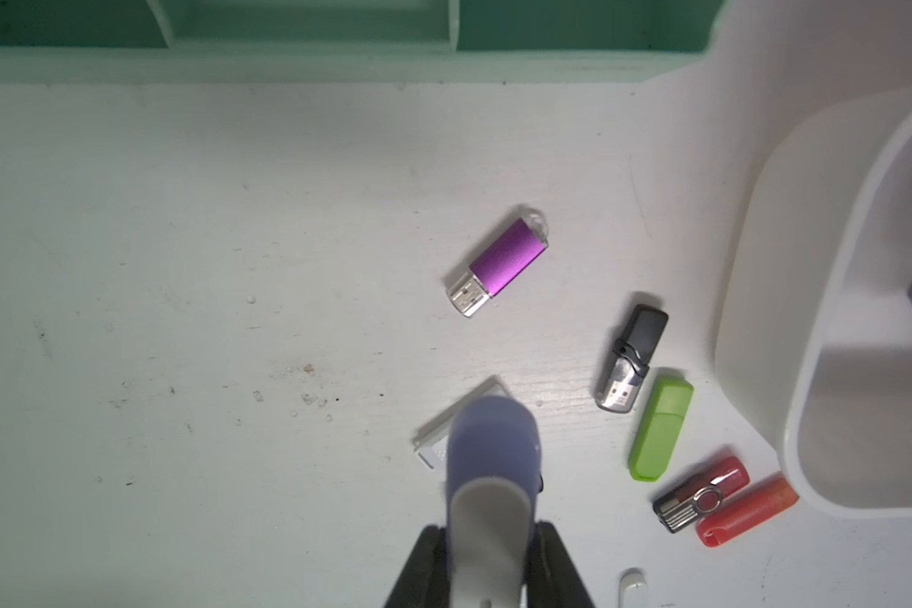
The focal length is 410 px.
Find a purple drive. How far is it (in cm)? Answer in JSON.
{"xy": [505, 261], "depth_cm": 17.9}
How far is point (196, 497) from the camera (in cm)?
20.6
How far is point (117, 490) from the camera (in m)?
0.200
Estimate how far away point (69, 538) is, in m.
0.205
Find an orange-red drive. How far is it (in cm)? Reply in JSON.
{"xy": [748, 509], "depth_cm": 24.3}
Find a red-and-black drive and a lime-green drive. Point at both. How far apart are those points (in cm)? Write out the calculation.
Red-and-black drive: at (729, 478), depth ≈ 23.2 cm
Lime-green drive: at (661, 425), depth ≈ 21.5 cm
Gap across the image ≈ 5.6 cm
Depth gap = 23.2 - 21.5 = 1.7 cm
Total distance = sqrt(gap across the image^2 + depth gap^2) = sqrt(5.6^2 + 1.7^2) = 5.9 cm
